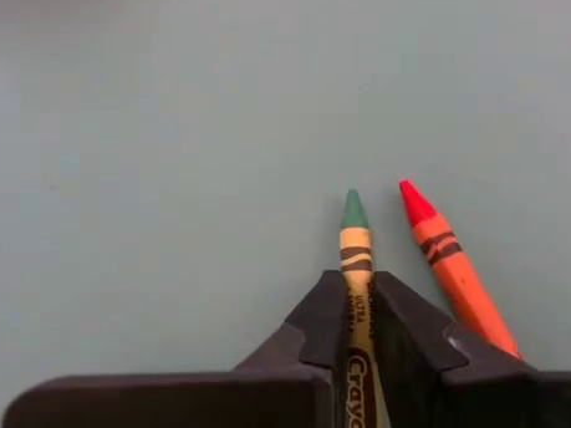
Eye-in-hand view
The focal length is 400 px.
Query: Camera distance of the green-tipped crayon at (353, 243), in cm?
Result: 10.2 cm
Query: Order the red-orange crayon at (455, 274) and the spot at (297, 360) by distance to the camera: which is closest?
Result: the spot at (297, 360)
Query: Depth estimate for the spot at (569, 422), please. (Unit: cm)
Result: 3.4 cm
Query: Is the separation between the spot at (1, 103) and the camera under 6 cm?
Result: no
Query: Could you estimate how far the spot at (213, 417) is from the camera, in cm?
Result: 3.7 cm
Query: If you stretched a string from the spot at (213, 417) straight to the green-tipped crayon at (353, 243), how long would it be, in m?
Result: 0.070 m
